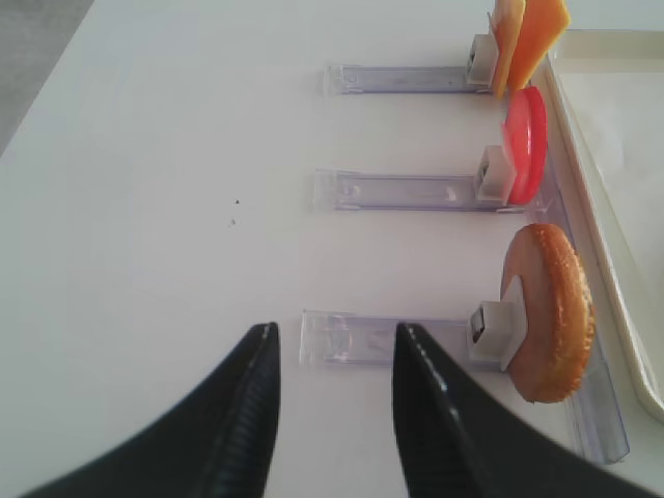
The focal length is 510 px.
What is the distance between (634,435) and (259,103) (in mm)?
380

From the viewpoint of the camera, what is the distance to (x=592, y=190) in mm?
396

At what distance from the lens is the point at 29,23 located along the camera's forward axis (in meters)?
0.567

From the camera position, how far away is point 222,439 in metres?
0.071

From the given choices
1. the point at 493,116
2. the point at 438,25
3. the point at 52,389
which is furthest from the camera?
the point at 438,25

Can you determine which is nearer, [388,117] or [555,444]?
[555,444]

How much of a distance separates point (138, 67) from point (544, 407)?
0.466 m

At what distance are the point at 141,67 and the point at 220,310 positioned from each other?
0.967 ft

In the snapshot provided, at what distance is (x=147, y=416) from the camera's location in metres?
0.309

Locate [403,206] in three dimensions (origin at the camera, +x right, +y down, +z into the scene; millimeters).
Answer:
(54, -15, 395)

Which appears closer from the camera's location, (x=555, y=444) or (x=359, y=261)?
(x=555, y=444)

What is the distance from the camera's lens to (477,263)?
1.189 ft

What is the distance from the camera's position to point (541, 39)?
0.403 metres

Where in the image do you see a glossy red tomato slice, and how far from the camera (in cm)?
(527,144), 33.9 cm

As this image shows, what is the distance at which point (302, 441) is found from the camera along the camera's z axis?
297 mm

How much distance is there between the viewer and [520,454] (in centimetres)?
6.7

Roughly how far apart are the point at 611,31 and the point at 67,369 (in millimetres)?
538

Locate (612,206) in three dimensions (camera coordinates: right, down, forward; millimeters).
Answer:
(210, -14, 386)
